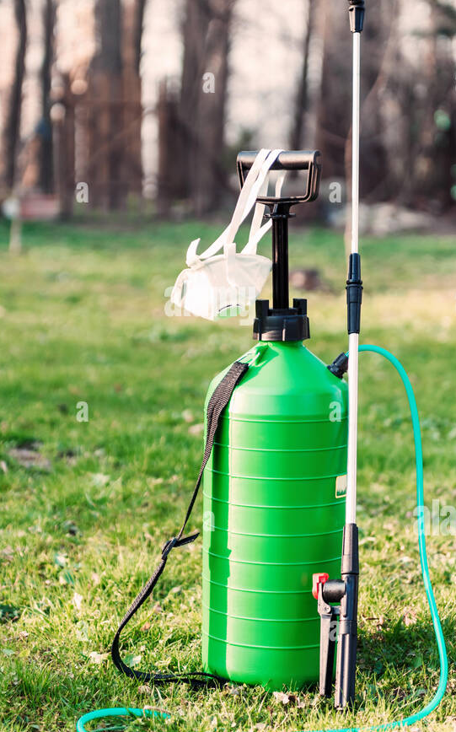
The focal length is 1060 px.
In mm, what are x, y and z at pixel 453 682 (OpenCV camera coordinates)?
(656, 920, 3106)

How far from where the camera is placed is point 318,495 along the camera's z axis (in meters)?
2.93

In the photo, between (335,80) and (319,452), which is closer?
(319,452)

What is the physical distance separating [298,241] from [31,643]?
1509cm

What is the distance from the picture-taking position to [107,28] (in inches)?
923

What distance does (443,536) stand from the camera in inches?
174

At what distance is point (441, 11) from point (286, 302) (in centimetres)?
2219

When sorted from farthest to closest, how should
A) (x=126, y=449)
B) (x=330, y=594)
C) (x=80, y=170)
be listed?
1. (x=80, y=170)
2. (x=126, y=449)
3. (x=330, y=594)

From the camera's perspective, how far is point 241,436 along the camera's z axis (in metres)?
2.92

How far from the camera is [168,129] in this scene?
23.4 metres

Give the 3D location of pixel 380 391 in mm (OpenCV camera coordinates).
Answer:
(1017, 171, 7075)

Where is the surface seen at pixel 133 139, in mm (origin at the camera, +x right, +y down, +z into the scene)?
(-2026, -4855, 22537)

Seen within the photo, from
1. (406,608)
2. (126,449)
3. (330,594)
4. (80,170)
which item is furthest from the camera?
(80,170)

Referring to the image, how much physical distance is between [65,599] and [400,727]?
1301 millimetres

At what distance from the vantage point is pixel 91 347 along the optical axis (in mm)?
8294

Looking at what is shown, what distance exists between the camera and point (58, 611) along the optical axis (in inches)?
139

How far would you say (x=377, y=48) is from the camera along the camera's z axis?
69.8 feet

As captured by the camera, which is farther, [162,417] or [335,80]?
[335,80]

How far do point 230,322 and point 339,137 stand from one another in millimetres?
9036

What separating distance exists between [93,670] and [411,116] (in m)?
22.7

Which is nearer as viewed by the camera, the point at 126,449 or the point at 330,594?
the point at 330,594

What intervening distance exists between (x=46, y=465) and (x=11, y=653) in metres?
1.98

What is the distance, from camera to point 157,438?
5579mm
